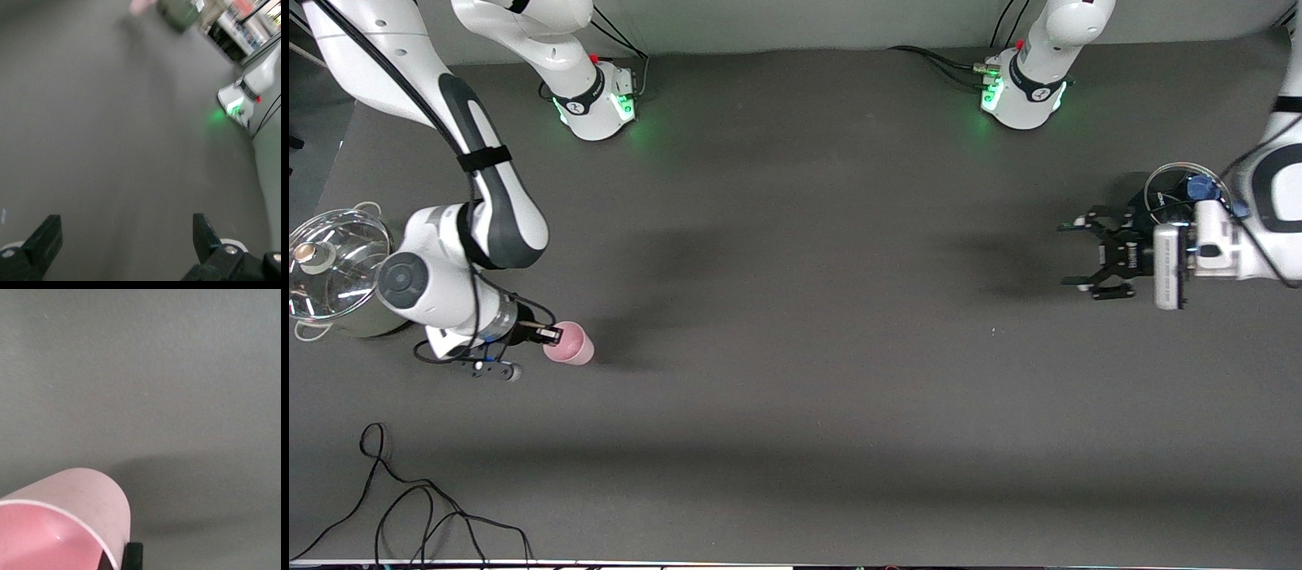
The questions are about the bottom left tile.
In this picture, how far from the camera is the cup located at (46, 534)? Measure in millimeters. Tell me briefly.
Somewhere near 211 mm.
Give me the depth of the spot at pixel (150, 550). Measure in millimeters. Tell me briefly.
The camera is 255 mm from the spot at pixel (150, 550).
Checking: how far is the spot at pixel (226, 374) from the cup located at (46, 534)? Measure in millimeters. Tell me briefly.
157 mm or so.
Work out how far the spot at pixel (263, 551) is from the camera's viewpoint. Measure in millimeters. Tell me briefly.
256 mm, roughly.
